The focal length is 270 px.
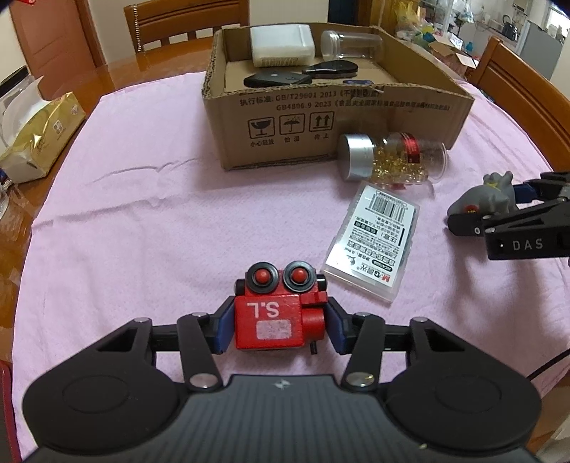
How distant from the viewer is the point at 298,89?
16.6cm

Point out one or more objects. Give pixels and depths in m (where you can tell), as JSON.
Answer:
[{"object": "flat clear plastic case", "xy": [374, 245]}, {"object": "gold foil packet", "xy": [43, 135]}, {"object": "cardboard box", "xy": [321, 117], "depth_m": 0.191}, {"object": "red wooden toy train", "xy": [275, 313], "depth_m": 0.130}, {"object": "pink cloth", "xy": [142, 213], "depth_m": 0.201}]

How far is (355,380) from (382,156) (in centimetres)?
17.4

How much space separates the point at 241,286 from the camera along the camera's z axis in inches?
5.72

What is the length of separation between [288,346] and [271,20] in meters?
2.161

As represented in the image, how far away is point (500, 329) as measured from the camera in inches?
5.85

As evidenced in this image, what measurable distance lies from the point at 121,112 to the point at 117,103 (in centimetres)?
4.4

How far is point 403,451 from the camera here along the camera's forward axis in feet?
0.113

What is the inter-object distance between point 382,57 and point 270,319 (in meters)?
0.408

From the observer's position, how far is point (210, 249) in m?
0.185

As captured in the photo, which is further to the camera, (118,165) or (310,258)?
(118,165)

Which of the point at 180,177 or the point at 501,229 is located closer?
the point at 501,229

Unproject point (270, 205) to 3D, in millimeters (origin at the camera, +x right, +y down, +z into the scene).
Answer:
(-9, -26, 205)

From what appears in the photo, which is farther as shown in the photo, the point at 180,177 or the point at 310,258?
the point at 180,177

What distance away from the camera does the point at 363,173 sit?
0.195m

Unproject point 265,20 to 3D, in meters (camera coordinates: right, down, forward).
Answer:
(-0.122, -1.631, 1.466)

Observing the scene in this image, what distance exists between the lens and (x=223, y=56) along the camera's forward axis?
0.294 metres

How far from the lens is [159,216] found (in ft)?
0.656
